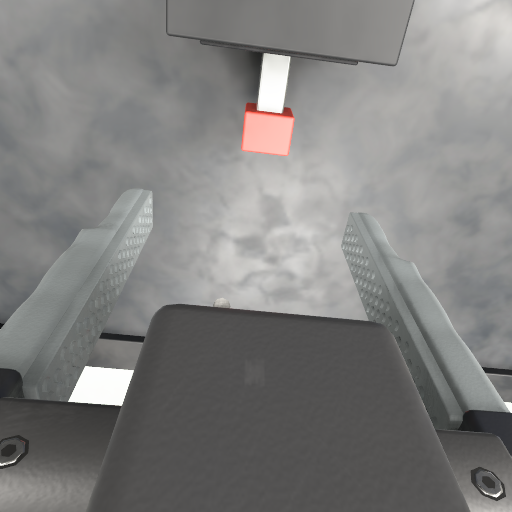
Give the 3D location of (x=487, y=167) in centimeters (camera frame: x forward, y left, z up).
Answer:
(37.8, -22.0, 8.4)

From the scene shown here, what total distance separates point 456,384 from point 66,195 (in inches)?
15.47

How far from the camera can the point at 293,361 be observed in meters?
0.044

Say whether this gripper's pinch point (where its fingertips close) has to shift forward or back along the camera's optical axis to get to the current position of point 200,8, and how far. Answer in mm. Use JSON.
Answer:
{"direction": "forward", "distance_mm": 42}

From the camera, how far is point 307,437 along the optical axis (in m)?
0.036

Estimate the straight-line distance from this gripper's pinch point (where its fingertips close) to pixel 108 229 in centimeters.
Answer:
6.1

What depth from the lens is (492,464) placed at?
0.199 ft

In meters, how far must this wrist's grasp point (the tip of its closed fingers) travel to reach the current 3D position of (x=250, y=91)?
0.216

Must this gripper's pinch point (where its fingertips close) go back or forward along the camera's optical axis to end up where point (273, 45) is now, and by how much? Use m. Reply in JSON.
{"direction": "forward", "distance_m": 0.051}

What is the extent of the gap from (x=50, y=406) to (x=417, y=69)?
0.367m

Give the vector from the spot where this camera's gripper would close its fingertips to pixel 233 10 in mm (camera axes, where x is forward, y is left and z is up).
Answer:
(43, 10, 114)

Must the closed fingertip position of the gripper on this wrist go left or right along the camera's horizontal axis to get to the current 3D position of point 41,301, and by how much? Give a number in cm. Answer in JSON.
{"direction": "left", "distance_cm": 4.9}

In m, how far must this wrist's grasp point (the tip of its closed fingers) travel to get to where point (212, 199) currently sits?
0.234

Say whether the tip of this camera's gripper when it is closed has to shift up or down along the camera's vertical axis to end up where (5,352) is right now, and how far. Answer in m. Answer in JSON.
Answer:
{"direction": "down", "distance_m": 0.035}

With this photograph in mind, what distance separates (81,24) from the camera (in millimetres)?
318

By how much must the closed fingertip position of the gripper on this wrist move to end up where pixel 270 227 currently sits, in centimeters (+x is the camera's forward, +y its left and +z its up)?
(24.3, -1.7, 1.4)

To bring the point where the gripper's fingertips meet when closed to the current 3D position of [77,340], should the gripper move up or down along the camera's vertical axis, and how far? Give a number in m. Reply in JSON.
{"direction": "down", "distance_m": 0.035}

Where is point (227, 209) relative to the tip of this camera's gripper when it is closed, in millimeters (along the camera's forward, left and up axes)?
(233, 26, 31)

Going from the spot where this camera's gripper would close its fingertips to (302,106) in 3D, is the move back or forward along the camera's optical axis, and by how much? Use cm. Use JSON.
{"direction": "forward", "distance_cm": 18.2}

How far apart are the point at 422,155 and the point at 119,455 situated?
39.4cm
